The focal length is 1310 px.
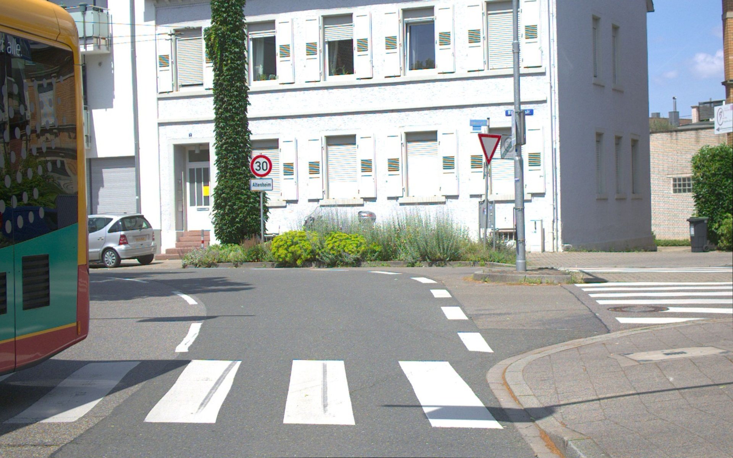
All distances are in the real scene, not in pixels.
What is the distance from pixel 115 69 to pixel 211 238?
6.43 metres

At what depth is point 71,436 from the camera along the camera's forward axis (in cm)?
857

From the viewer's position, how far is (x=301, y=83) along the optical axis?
39704 millimetres

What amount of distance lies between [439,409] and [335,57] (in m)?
30.1

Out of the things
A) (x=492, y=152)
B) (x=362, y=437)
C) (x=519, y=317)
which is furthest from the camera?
(x=492, y=152)

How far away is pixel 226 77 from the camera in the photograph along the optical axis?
35.0 meters

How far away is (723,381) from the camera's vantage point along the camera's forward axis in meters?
10.2

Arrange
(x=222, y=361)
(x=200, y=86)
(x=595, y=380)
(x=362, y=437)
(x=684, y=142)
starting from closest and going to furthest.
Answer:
(x=362, y=437)
(x=595, y=380)
(x=222, y=361)
(x=200, y=86)
(x=684, y=142)

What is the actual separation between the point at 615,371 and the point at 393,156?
27452 millimetres

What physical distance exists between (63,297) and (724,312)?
9.43 metres

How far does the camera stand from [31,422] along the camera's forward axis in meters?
9.20

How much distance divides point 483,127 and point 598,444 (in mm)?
29853

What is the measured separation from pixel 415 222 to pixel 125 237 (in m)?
9.72

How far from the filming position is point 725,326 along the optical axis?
15.1 meters

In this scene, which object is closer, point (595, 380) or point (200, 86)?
point (595, 380)

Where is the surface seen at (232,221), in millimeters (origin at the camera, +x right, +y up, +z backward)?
(-3484, 83, -34731)

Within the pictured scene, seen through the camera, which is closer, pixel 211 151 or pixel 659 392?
pixel 659 392

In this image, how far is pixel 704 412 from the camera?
9063 millimetres

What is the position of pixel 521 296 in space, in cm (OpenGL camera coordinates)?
(230, -105, -1913)

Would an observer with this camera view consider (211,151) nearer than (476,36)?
No

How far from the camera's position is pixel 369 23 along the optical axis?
38.7m

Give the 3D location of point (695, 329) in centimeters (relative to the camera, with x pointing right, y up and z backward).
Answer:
(381, -120, -1504)

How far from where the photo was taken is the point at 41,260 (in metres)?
9.88
